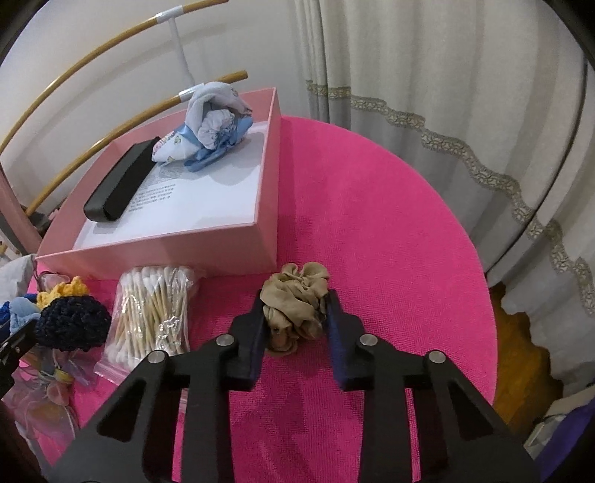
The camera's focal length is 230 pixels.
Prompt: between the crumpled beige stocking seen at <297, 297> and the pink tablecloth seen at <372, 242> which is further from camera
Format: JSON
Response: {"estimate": "pink tablecloth"}

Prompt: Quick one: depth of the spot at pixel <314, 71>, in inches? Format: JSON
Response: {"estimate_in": 42.8}

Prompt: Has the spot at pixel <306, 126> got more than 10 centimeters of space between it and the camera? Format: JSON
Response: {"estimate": true}

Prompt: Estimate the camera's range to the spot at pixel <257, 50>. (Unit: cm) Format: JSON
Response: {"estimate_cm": 109.6}

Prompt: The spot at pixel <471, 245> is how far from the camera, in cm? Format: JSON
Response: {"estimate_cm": 14.0}

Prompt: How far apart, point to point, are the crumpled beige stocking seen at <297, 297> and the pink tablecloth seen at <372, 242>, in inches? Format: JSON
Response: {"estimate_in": 2.9}

